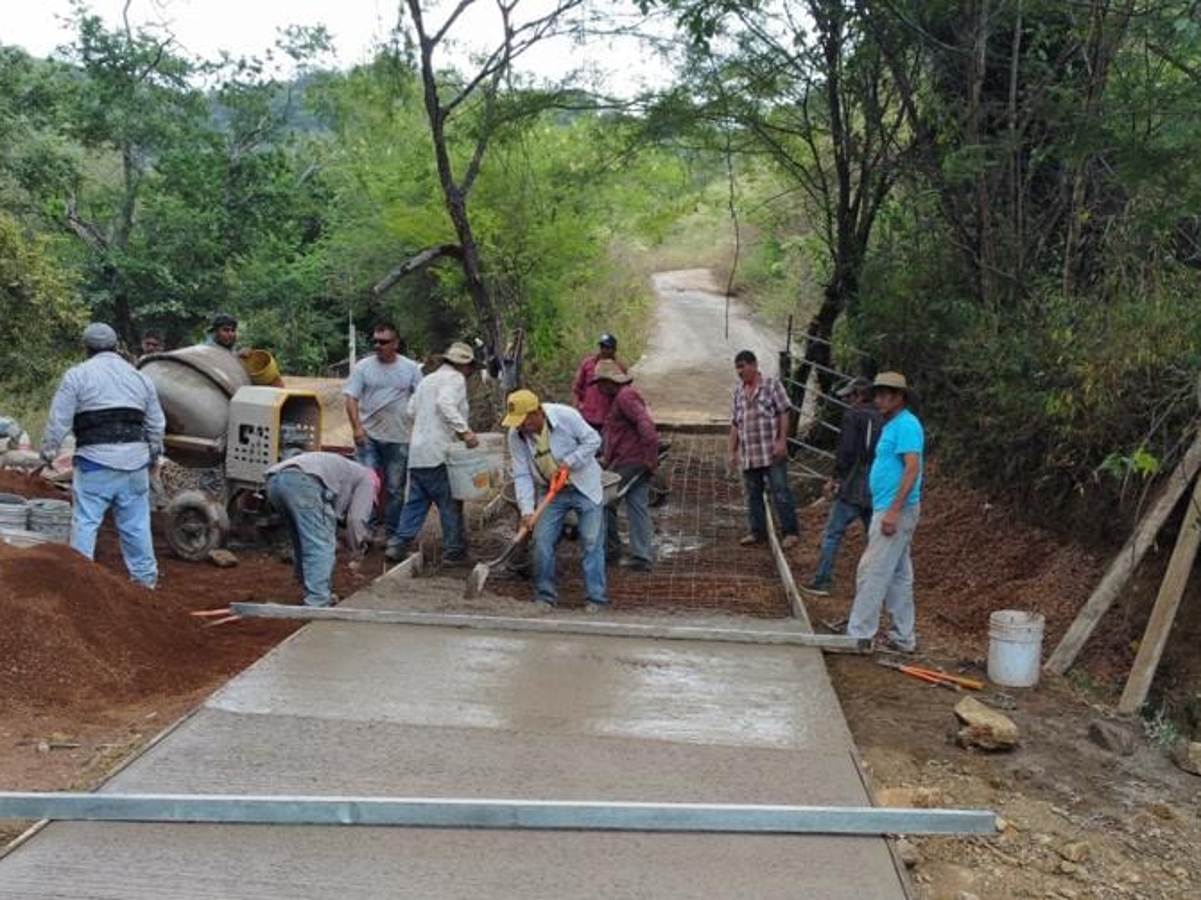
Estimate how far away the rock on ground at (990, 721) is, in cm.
512.9
